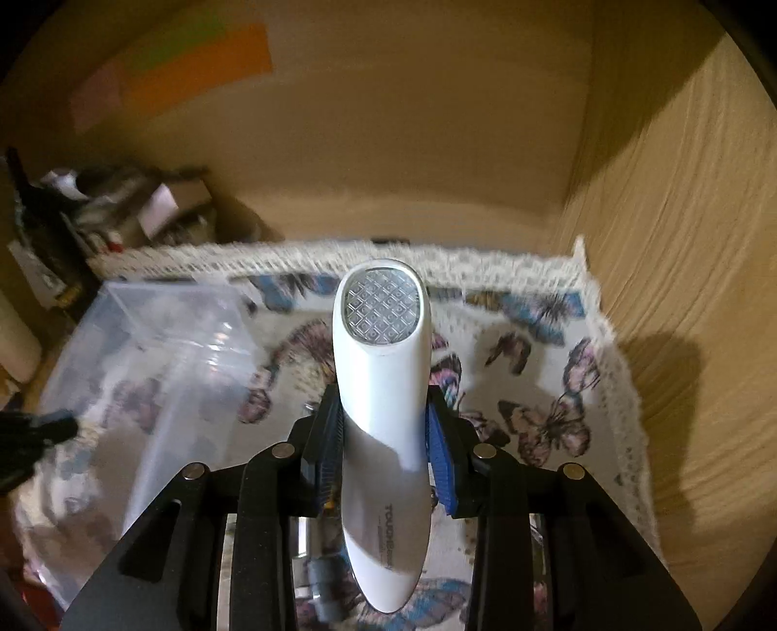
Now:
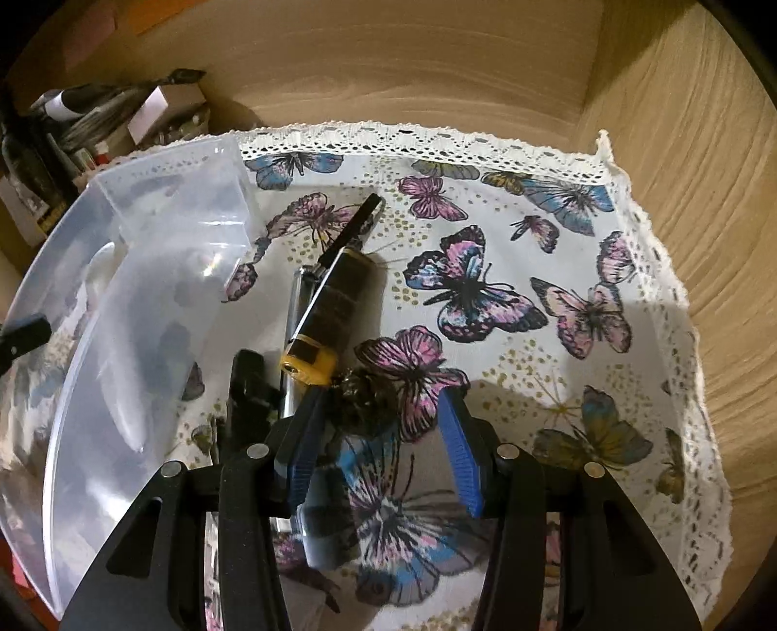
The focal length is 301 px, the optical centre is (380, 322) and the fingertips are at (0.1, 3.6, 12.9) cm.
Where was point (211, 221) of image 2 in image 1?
[219, 344]
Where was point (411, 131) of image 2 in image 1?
[400, 251]
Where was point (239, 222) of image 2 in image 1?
[244, 349]
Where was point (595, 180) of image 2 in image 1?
[570, 287]
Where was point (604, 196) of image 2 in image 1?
[577, 303]
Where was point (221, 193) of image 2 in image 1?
[225, 319]
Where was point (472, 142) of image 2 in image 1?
[456, 261]
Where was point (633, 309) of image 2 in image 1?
[595, 414]
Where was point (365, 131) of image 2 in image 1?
[359, 252]
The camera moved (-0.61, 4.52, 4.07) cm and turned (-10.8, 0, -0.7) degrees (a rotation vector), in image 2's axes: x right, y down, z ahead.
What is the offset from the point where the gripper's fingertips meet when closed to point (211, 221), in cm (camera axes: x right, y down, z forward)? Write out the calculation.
Match in image 1: (219, 344)
Lens distortion: too large to triangulate
Depth by eye ≈ 18.2 cm
Right of the camera ≈ -12.1 cm
Down from the camera ≈ -7.3 cm
Offset = (right, down, depth) - fingertips = (-12.1, -7.3, 18.2) - (0.1, 3.6, 12.9) = (-12.2, -10.9, 5.3) cm
Between the fingers? no
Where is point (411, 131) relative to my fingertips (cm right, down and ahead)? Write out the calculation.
Match in image 1: (400, 251)
Lens distortion: too large to triangulate
Depth by eye ≈ 21.5 cm
Right of the camera ≈ 2.6 cm
Down from the camera ≈ -16.1 cm
Offset = (right, down, depth) - fingertips = (2.6, -16.1, 21.5) - (0.1, 3.6, 12.9) = (2.5, -19.7, 8.6) cm
Between the fingers? no
